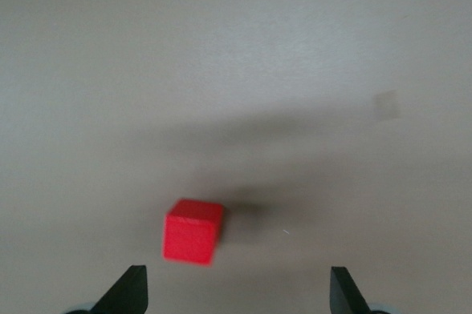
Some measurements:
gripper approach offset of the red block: 14.7 cm.
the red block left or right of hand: Left.
